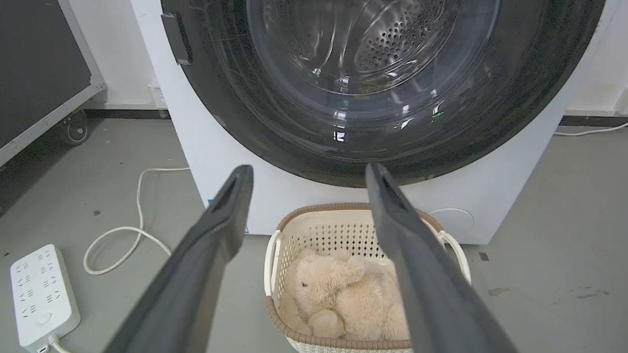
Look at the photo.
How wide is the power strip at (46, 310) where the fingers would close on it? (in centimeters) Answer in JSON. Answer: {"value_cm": 11.4}
